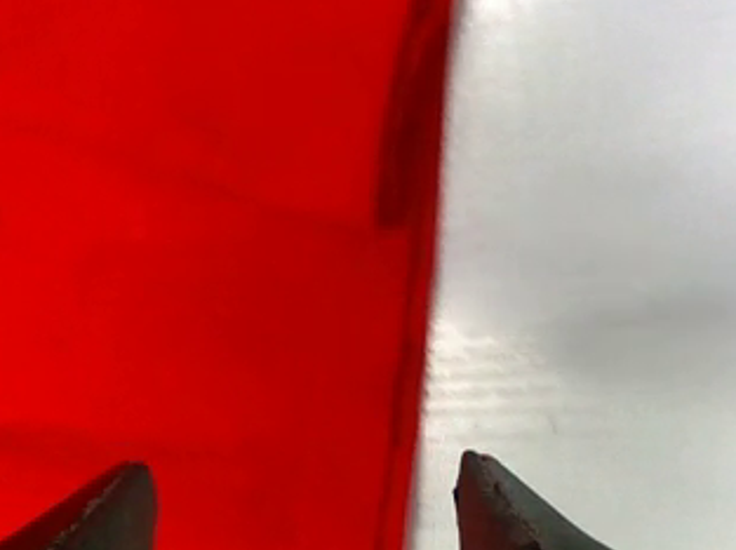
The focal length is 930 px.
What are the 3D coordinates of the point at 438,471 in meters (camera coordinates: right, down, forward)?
(0.015, 0.043, 0.201)

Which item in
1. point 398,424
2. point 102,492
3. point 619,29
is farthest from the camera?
point 398,424

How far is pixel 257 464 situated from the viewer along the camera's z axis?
0.213m

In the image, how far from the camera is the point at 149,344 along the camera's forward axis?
8.45 inches

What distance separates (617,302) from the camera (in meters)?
0.179

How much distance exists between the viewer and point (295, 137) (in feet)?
0.615

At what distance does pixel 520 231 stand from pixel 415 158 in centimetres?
2.5

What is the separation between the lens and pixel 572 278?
18.1 centimetres

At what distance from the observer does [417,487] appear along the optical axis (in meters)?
0.205

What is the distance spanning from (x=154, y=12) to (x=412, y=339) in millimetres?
84

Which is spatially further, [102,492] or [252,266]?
[252,266]

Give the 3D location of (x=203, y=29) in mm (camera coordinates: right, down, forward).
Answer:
(-33, -48, 187)

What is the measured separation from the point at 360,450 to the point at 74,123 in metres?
0.095

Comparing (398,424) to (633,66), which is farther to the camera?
(398,424)

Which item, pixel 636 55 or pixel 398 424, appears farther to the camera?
pixel 398 424

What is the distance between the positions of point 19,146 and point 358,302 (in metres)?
0.086

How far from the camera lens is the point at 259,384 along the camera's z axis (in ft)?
0.679

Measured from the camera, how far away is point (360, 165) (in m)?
0.185

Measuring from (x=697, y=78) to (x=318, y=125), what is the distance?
2.73 inches

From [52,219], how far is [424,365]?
9.2 cm

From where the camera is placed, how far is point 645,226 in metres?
0.174

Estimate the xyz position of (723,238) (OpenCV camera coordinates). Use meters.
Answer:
(0.064, -0.006, 0.170)

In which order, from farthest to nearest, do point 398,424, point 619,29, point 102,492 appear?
point 398,424, point 619,29, point 102,492
